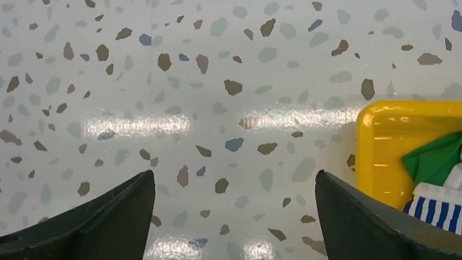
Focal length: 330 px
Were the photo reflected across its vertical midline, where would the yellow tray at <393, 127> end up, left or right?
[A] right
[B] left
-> [B]
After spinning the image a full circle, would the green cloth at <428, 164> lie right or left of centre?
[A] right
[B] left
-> [A]
